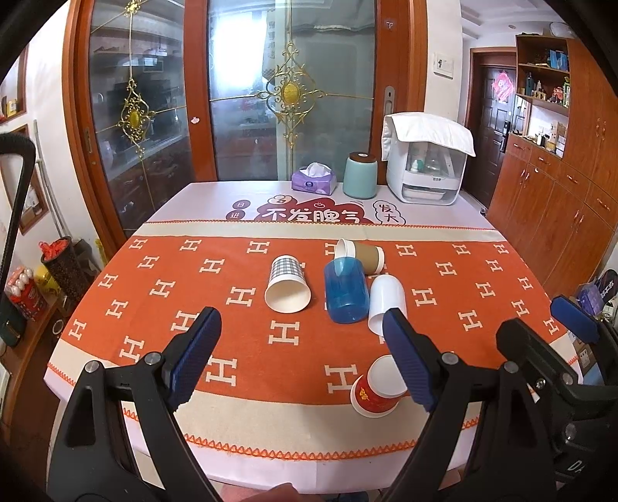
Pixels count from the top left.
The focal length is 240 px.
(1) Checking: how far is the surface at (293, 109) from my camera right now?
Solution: 76.2 cm.
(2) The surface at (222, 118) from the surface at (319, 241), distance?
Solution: 61.4 cm.
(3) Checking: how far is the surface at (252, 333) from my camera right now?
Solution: 35.8 cm.
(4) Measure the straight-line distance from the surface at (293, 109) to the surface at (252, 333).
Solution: 74.7 cm.
